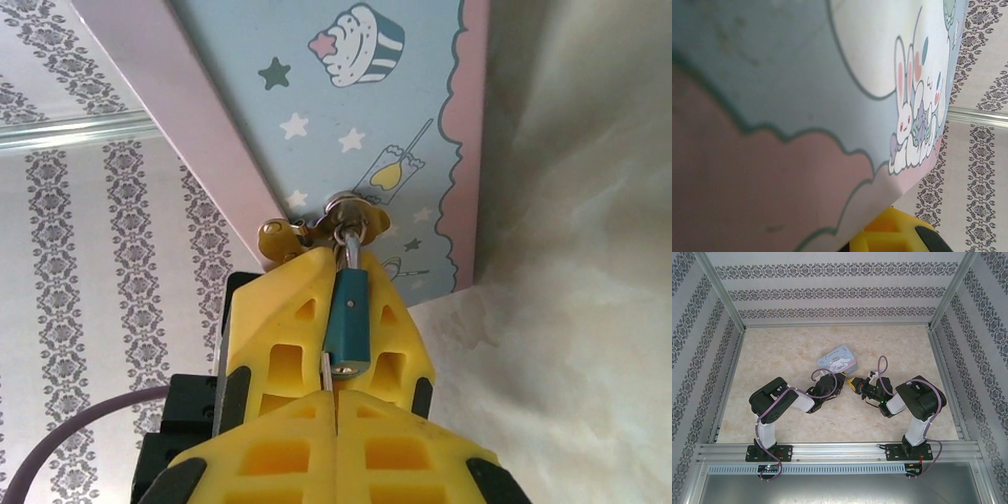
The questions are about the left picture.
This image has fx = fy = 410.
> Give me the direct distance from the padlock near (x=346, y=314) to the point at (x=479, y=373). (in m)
0.125 meters
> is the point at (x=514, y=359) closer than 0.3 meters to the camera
yes
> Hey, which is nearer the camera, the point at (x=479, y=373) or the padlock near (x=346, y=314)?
the padlock near (x=346, y=314)
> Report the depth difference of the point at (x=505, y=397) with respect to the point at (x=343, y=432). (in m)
0.106 meters
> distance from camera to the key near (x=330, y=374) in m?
0.109 meters
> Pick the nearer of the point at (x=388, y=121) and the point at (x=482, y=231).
the point at (x=388, y=121)
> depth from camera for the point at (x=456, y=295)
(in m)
0.211 meters
